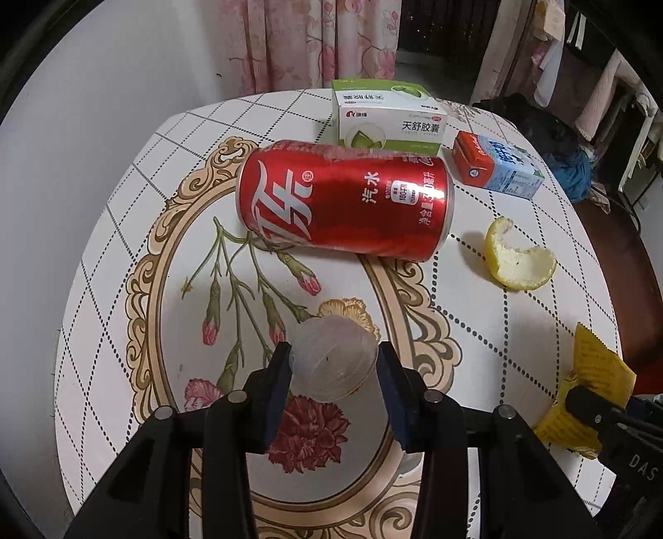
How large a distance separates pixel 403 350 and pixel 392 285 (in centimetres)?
4.0

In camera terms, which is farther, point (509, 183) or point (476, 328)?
point (509, 183)

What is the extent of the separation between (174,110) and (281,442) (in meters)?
0.97

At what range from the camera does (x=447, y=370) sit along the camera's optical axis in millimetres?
129

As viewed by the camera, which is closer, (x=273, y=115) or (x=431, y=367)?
(x=431, y=367)

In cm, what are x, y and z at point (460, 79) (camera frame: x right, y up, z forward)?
(107.5, 170.5, 143.7)

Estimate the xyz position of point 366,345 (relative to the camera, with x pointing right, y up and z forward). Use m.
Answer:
(0.017, -0.032, 0.125)

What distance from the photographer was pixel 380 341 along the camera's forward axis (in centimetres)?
13.7

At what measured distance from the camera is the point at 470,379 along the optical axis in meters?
0.12

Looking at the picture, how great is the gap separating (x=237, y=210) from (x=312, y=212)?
0.143 feet

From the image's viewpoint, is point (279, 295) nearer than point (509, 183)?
Yes

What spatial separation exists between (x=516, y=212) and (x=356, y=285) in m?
0.17

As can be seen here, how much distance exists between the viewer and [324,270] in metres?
0.16

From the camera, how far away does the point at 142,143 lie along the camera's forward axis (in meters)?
0.48

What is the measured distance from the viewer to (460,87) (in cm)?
133.3

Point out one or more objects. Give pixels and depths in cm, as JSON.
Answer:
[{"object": "small translucent plastic cup", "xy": [335, 358], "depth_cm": 12.3}, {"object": "tabletop", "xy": [518, 331], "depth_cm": 13.6}]

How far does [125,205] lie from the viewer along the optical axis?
0.19 meters

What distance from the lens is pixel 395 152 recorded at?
11.6 centimetres
